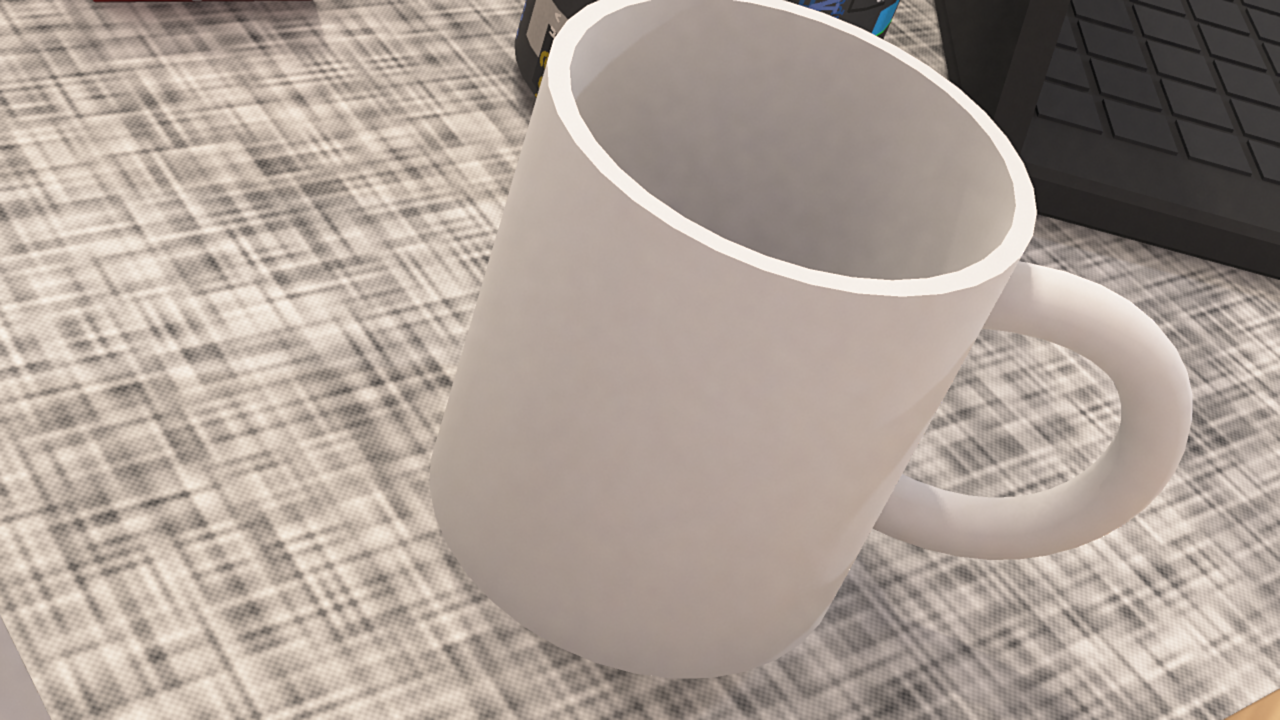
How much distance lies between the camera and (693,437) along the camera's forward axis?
222mm

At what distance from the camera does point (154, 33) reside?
0.338 meters

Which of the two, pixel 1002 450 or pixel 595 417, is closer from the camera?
pixel 595 417

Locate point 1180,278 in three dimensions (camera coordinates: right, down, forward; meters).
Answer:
(0.120, -0.018, 0.381)

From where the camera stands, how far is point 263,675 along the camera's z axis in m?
0.233

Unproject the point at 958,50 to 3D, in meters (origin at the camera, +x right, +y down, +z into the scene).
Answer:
(0.076, -0.074, 0.409)

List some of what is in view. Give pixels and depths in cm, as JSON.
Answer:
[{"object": "mug", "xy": [737, 384], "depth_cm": 21.5}]

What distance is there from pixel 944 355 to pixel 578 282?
0.049 m

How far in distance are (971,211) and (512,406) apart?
72 mm

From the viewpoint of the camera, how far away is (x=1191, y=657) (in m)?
0.289

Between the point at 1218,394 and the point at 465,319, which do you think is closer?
the point at 465,319

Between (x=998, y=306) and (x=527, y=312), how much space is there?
0.214 feet

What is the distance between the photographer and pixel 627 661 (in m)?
0.250

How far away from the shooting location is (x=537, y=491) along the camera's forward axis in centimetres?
23.9

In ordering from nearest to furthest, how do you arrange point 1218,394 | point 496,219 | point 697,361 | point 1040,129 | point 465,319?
point 697,361 < point 465,319 < point 496,219 < point 1218,394 < point 1040,129

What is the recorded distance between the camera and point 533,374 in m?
0.231

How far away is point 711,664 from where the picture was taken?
253mm

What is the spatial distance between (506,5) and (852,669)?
18.6 centimetres
